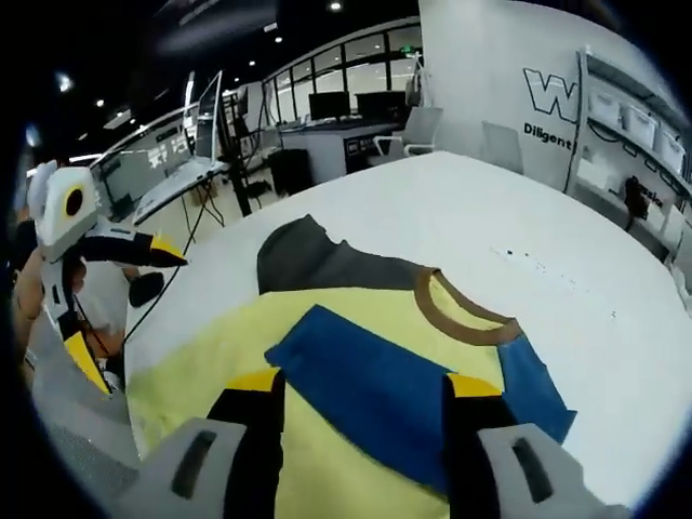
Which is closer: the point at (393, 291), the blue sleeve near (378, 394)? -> blue sleeve near (378, 394)
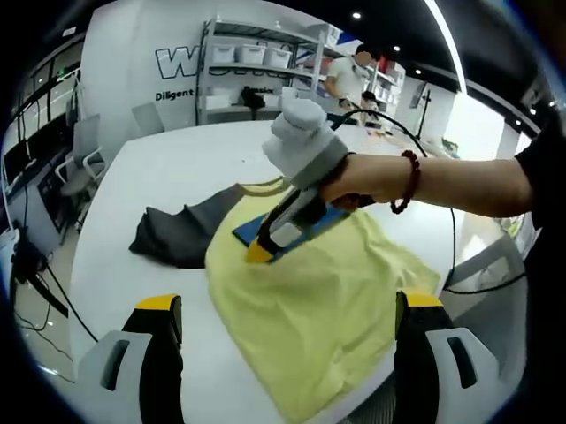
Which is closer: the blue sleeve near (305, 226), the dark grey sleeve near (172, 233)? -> blue sleeve
